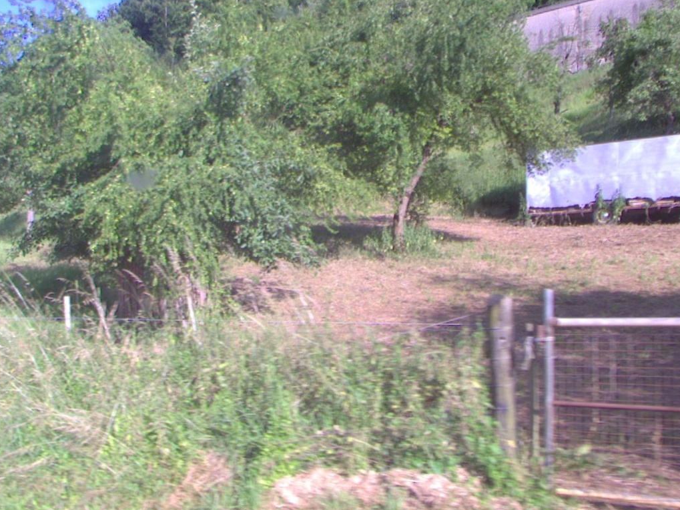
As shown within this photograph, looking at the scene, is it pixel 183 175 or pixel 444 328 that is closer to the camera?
pixel 183 175

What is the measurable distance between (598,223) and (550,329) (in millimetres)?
11965

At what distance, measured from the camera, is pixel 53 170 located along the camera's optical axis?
1026cm

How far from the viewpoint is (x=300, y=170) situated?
37.3 feet

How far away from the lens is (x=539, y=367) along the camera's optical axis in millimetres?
7984

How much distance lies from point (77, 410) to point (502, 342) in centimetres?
618

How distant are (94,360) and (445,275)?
10376 mm

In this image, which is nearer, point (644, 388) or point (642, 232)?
point (644, 388)

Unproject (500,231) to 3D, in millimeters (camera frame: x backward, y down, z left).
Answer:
(-21338, -669, -5085)

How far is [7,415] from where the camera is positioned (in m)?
5.66

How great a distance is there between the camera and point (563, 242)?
61.5ft

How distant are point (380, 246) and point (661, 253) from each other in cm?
687

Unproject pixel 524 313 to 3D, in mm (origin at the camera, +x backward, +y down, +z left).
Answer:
(-11584, 989, -3193)

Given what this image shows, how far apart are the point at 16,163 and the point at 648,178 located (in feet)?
58.4

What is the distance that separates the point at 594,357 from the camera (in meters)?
8.53

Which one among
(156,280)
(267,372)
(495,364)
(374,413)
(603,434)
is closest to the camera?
(374,413)

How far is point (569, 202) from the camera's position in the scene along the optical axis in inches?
846

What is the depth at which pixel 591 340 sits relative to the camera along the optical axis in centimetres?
952

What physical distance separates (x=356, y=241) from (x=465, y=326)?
9449 millimetres

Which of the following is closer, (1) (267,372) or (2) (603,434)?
(1) (267,372)

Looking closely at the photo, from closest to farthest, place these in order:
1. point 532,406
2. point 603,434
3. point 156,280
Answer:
point 603,434
point 532,406
point 156,280

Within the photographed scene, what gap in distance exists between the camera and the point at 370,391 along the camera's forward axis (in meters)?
4.83

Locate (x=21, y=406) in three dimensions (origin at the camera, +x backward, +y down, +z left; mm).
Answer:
(-5680, 1309, 2890)
